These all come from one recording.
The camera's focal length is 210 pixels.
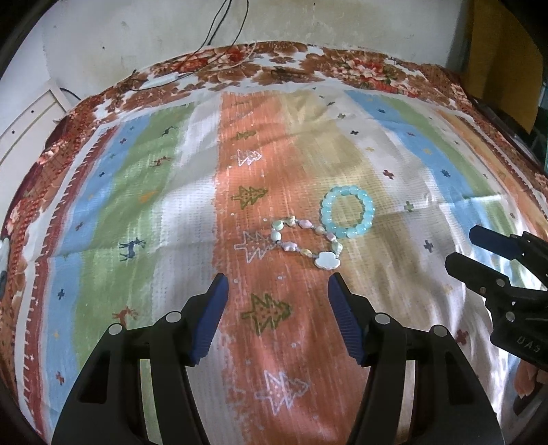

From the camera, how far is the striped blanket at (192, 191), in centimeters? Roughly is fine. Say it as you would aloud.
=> Twenty-four centimetres
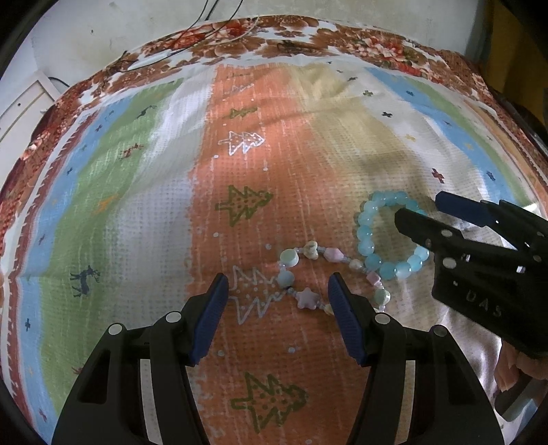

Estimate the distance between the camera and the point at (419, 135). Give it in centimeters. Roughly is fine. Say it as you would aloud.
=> Twenty centimetres
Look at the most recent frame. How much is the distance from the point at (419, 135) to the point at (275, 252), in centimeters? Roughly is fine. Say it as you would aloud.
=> Twenty-three centimetres
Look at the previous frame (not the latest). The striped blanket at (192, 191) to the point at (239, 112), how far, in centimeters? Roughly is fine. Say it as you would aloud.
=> Twenty-one centimetres
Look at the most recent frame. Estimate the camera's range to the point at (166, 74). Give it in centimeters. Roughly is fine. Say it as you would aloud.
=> Thirty-four centimetres
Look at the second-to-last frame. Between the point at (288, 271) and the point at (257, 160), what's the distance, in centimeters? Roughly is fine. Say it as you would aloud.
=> Sixteen centimetres
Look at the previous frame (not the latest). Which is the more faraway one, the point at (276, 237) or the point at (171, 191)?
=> The point at (171, 191)
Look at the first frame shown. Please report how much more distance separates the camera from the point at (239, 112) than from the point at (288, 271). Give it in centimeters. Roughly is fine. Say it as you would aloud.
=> Seventeen centimetres
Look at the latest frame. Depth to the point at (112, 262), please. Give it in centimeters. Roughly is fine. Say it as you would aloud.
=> Twelve centimetres
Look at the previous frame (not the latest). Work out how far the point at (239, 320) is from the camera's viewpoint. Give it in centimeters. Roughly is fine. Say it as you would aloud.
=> Sixteen centimetres
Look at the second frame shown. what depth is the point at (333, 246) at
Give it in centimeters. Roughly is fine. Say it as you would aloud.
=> Thirteen centimetres
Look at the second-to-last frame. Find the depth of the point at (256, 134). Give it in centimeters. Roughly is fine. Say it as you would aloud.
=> Thirty-one centimetres
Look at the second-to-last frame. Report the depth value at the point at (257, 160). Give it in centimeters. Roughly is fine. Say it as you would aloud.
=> Twenty-seven centimetres
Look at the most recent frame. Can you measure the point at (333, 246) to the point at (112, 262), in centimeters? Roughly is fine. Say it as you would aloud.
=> Sixteen centimetres
